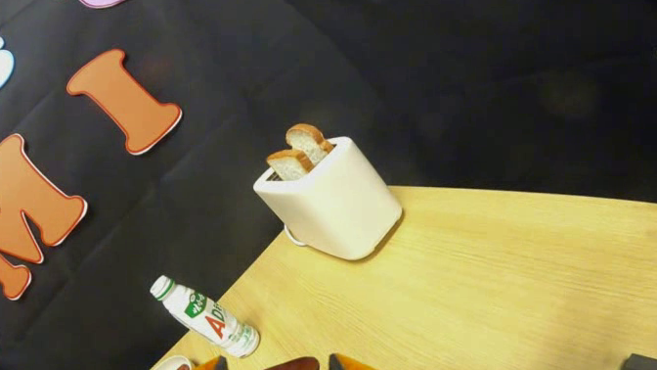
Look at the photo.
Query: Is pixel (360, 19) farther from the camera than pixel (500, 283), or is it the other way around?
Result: pixel (360, 19)
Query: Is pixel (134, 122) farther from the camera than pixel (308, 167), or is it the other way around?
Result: pixel (134, 122)
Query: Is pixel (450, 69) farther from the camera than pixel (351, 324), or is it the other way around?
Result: pixel (450, 69)
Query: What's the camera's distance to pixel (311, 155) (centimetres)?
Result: 40.0 centimetres
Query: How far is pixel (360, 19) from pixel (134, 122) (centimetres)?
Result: 60.2 centimetres
